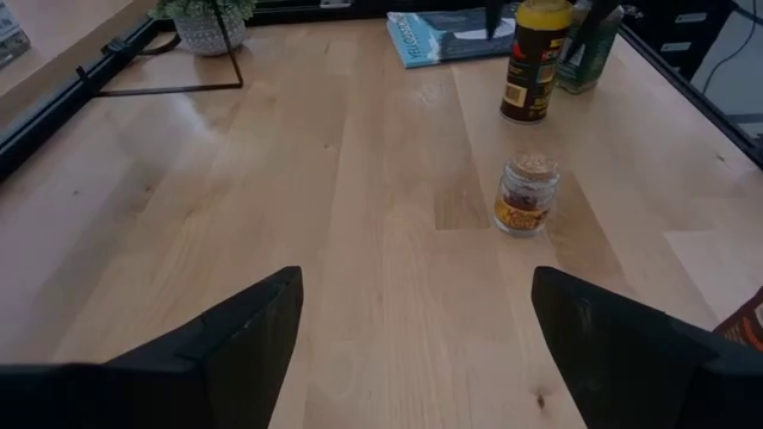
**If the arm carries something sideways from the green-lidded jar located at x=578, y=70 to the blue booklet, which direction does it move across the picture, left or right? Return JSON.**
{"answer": "left"}

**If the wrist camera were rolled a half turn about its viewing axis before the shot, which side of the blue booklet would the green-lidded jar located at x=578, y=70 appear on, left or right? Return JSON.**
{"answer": "left"}

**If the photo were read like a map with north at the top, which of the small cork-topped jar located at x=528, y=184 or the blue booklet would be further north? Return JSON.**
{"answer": "the blue booklet"}

